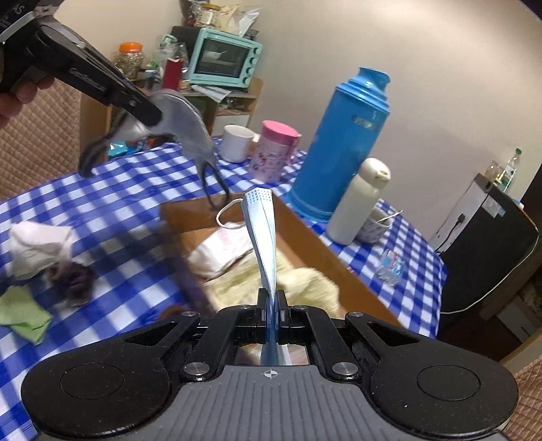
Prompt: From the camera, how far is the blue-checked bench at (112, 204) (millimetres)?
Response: 390 millimetres

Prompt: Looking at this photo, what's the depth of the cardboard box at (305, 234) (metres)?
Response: 0.425 metres

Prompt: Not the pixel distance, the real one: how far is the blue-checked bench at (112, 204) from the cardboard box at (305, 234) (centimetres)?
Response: 34.8 centimetres

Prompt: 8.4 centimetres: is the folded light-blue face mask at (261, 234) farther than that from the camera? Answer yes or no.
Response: yes

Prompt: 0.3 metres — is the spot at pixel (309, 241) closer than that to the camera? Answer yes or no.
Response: no

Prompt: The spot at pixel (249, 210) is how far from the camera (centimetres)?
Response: 14.4 centimetres

